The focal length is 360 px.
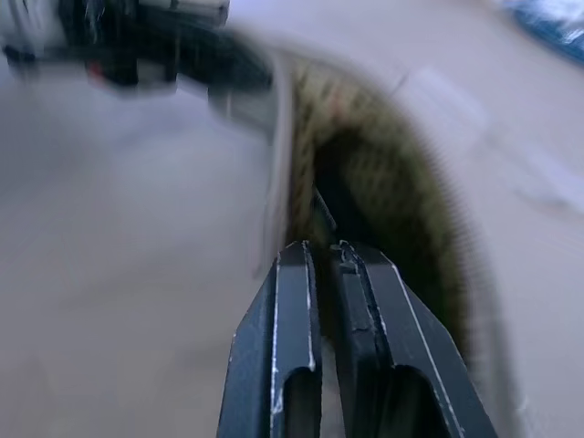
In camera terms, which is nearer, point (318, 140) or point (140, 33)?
point (318, 140)

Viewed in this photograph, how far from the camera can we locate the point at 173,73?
0.183 meters

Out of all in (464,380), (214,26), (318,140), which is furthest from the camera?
(214,26)

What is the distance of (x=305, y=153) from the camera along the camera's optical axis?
0.117 metres

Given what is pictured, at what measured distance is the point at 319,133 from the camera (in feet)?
0.400

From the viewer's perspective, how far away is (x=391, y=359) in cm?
5.8

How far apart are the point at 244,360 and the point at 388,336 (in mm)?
25

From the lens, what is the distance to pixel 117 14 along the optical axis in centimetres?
16.8

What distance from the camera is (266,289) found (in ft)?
0.232

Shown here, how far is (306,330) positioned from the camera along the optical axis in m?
0.062

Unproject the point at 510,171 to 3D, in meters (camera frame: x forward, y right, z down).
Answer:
(0.253, 0.159, -0.034)

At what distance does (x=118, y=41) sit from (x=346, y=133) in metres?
0.125

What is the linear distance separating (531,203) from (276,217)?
21.1 cm

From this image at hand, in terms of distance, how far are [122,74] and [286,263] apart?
0.160m

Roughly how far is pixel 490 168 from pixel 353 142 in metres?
0.172

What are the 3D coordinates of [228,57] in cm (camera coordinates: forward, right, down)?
(16.7, -2.7, -7.5)

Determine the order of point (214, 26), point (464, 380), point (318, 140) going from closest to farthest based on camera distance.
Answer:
point (464, 380) < point (318, 140) < point (214, 26)

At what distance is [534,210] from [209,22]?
0.229 metres

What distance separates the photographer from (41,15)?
16.6cm

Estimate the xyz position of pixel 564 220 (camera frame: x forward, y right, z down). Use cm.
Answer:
(23.4, 18.2, 0.1)

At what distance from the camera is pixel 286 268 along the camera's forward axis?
0.076 m
